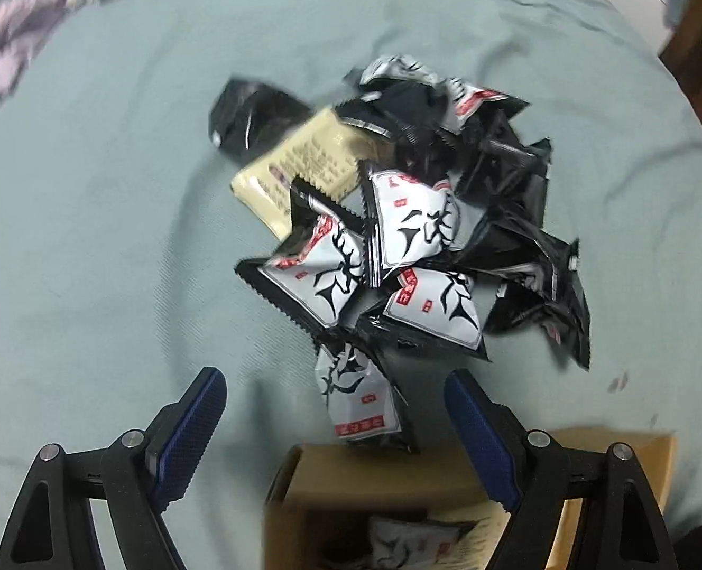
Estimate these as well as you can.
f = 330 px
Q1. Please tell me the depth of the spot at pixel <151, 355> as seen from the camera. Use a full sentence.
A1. Measured from the camera, the spot at pixel <151, 355> is 14.7 centimeters away.

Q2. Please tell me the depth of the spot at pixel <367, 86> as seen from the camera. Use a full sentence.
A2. Measured from the camera, the spot at pixel <367, 86> is 15.1 centimeters away.

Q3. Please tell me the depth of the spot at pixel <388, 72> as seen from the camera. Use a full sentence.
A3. Measured from the camera, the spot at pixel <388, 72> is 15.1 centimeters away.

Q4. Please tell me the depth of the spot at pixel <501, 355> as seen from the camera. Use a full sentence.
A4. Measured from the camera, the spot at pixel <501, 355> is 15.5 centimeters away.

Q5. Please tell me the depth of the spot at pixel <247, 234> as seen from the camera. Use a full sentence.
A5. Measured from the camera, the spot at pixel <247, 234> is 16.2 centimeters away.

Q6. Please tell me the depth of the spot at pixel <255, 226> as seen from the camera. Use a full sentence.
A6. Measured from the camera, the spot at pixel <255, 226> is 16.3 centimeters away.

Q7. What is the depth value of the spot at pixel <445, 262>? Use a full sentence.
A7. The spot at pixel <445, 262> has a depth from the camera of 13.2 centimeters.

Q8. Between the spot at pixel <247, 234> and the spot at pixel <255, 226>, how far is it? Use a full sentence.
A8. A string stretched from the spot at pixel <255, 226> to the spot at pixel <247, 234> would measure 0.6 centimeters.

